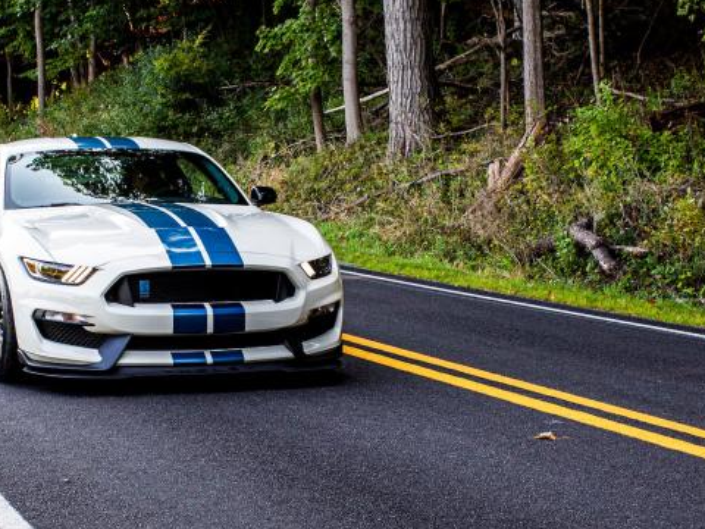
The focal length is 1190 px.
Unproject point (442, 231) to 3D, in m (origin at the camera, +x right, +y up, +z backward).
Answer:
(1.21, 0.44, -16.27)

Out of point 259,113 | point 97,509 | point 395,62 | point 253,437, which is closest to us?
point 97,509

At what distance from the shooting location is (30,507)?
507cm

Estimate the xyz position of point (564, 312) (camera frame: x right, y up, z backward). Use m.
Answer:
(1.96, -0.45, -11.24)

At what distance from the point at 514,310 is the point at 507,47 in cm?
1053

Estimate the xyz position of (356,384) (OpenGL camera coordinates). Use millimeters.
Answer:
(22, -781, -7773)

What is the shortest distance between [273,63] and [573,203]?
14.0 m

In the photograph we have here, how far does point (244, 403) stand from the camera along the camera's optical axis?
7164mm

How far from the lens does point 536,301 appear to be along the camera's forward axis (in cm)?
1198

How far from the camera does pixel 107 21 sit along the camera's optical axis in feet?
103

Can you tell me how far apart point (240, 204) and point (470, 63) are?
51.3ft

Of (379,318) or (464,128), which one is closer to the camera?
(379,318)

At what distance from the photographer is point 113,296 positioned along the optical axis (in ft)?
23.3

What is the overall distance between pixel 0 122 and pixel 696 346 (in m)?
29.3

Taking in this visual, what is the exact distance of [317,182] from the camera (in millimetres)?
20336

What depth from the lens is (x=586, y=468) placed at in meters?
5.86

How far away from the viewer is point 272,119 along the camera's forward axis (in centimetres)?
2504

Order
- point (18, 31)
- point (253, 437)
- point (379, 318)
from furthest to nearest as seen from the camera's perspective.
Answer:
point (18, 31) > point (379, 318) > point (253, 437)

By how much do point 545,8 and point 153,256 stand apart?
54.2 ft

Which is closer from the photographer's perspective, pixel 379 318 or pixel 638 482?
pixel 638 482

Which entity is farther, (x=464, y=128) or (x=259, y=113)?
(x=259, y=113)

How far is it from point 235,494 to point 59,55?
3132 cm

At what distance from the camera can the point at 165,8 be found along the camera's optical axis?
31132mm
